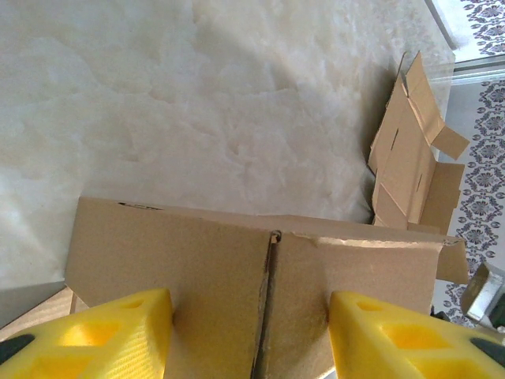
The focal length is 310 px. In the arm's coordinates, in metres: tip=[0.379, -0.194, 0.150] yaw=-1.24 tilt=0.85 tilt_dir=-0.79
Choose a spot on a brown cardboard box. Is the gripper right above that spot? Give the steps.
Brown cardboard box: pixel (251, 280)
Spot straight below the gripper: (249, 305)
Offset right in the picture ≈ -0.011 m
Offset up in the picture ≈ 0.014 m
Picture right, in the arm's axes = (cos(yaw), sin(yaw)) = (cos(-1.24), sin(-1.24)) = (0.325, -0.946)
Picture up, in the arm's axes = (-sin(yaw), cos(yaw)) = (0.946, 0.325)
Move = offset right × picture right + offset up × picture up = -0.011 × (0.325, -0.946) + 0.014 × (0.946, 0.325) = (0.010, 0.015) m
Target = tip + move = (0.379, -0.194) + (0.010, 0.015) = (0.389, -0.179) m
Length of the move = √(0.010² + 0.015²) = 0.018 m
Lined up (within 0.02 m)? 0.018 < 0.02, so yes
